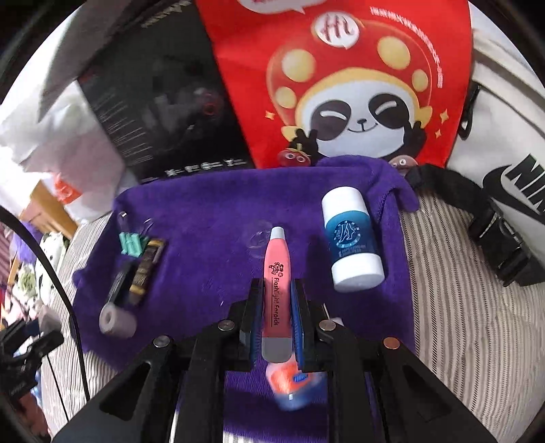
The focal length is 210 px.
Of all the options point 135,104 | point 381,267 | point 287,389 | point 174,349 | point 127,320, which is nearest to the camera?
point 174,349

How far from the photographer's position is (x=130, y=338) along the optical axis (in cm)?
15.3

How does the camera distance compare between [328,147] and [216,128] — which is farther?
[216,128]

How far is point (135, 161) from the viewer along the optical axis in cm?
25.2

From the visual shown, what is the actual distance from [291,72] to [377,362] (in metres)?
0.195

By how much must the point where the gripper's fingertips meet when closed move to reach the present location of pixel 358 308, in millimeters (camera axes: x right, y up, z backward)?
(58, -19, -8)

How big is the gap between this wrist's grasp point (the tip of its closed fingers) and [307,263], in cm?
4.5

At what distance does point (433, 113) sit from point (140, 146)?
350 mm

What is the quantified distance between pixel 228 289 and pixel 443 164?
10.29 inches

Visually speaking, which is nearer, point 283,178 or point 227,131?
point 283,178

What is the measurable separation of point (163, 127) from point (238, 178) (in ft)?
0.409

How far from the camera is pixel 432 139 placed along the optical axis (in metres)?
0.155

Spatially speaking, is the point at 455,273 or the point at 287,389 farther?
the point at 455,273

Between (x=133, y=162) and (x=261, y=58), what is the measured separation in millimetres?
245

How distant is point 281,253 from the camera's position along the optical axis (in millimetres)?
129

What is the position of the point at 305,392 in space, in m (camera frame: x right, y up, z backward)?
(0.017, -0.095, -0.097)

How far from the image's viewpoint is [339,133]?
17.0 centimetres

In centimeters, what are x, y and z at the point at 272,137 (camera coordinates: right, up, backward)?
(-0.4, 9.2, -19.0)

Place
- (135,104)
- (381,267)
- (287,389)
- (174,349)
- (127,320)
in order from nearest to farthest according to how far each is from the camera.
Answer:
(174,349)
(287,389)
(381,267)
(127,320)
(135,104)

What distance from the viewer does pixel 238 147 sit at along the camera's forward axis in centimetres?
22.6

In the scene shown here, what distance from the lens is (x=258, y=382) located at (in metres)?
0.120

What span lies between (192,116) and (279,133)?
101mm

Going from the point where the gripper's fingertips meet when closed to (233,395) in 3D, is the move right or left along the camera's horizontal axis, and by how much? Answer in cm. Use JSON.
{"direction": "left", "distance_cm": 3.2}

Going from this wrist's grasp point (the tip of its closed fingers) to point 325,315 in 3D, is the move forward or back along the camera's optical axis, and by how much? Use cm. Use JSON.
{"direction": "back", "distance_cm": 4.1}

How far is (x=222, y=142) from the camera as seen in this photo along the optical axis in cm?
22.1

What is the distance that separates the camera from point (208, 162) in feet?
0.815

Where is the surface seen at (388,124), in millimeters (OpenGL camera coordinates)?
(102, 98, -153)
